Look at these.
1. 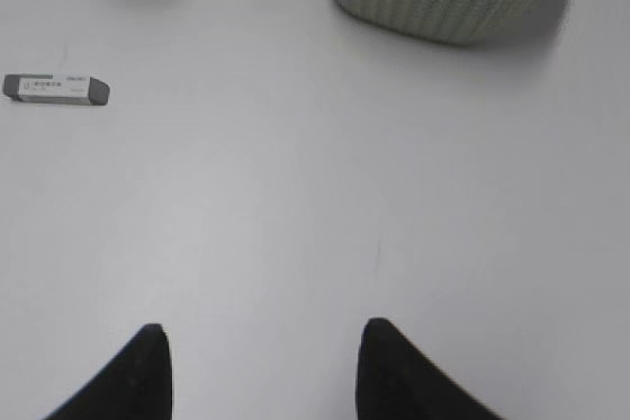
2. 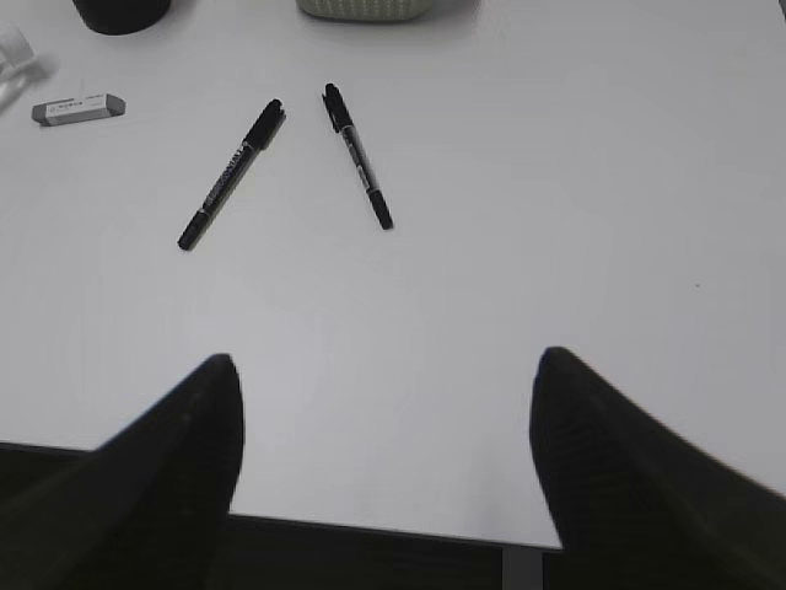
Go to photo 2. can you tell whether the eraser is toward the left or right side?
left
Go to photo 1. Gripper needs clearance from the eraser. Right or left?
right
